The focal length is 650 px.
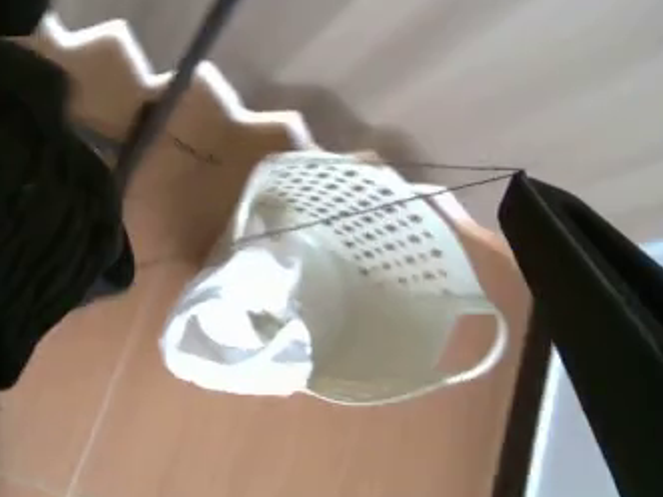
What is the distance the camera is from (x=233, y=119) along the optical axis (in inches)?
53.80

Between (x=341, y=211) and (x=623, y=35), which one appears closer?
(x=623, y=35)

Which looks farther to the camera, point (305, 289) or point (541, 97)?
point (305, 289)

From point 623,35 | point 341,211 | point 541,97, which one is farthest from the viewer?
point 341,211

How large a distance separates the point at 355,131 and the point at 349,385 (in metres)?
0.51

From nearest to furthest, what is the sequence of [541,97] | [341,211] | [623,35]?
[623,35]
[541,97]
[341,211]

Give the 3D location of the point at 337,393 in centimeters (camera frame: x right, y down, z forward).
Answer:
(0.6, 23.1, 106.9)

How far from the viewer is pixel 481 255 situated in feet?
5.29

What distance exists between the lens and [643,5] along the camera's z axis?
85.6 cm

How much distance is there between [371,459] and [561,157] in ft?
2.25

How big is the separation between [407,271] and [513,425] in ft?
1.67

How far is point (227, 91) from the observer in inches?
52.60

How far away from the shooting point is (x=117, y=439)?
1135 mm

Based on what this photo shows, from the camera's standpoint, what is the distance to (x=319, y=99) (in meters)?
1.26

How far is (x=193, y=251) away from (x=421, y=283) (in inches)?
17.12

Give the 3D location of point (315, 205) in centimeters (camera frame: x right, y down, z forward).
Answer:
(-3.3, -8.2, 125.9)

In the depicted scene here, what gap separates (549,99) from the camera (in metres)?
1.08

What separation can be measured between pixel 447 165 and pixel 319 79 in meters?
0.34

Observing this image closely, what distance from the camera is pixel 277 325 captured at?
974 mm

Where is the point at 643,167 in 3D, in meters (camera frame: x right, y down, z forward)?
(0.514, -0.137, 1.190)

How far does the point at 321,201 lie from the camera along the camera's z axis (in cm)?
123.3

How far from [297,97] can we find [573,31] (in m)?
0.52
